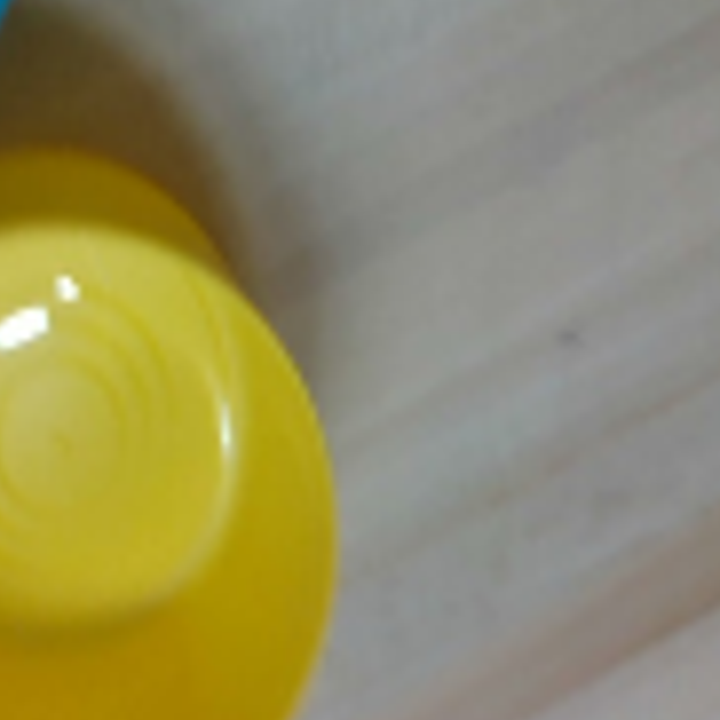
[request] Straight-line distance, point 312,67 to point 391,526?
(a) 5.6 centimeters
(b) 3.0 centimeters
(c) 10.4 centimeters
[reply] c
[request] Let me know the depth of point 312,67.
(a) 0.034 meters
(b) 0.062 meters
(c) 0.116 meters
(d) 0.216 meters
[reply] d
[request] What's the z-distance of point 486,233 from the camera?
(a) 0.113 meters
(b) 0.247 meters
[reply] b
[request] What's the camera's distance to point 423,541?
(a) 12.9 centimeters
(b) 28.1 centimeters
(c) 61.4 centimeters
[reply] b
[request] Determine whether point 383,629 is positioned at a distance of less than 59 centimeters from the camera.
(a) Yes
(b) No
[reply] a
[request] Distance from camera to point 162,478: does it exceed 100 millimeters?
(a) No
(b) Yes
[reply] b
